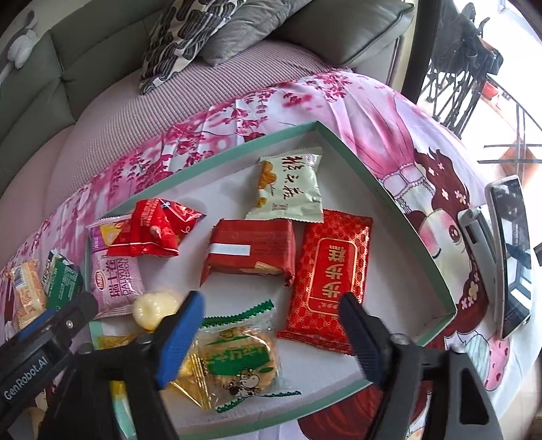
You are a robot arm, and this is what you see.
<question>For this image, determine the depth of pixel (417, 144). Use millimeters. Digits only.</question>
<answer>232</answer>
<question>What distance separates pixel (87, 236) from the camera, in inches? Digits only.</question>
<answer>7.4</answer>
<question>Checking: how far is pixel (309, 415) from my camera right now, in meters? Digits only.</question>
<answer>0.118</answer>
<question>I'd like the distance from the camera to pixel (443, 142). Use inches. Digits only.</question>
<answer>9.1</answer>
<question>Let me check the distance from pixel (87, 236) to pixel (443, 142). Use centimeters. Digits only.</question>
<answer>47.0</answer>
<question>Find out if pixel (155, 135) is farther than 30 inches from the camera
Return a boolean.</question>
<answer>false</answer>
